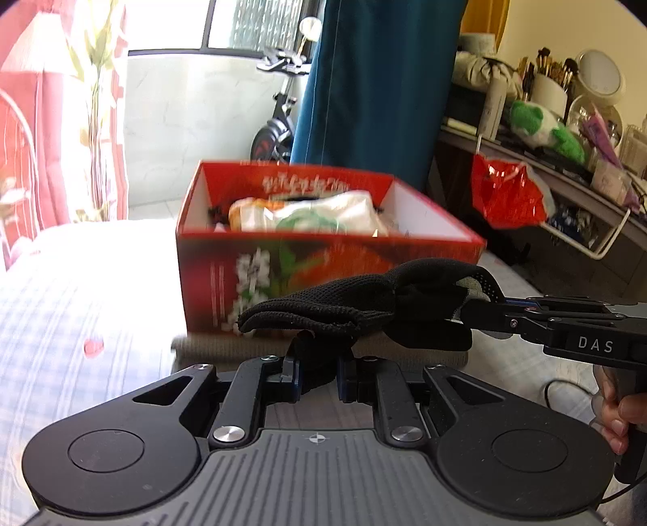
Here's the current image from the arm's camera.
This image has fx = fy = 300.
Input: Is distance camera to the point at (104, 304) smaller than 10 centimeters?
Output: no
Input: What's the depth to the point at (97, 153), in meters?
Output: 0.615 meters.
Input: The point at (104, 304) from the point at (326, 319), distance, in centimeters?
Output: approx 30.9 centimeters
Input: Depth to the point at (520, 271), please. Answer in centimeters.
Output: 69.1 centimeters.
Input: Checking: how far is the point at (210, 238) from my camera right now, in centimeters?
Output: 21.4 centimeters.
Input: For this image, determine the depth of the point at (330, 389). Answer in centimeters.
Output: It's roughly 25.9 centimeters from the lens.
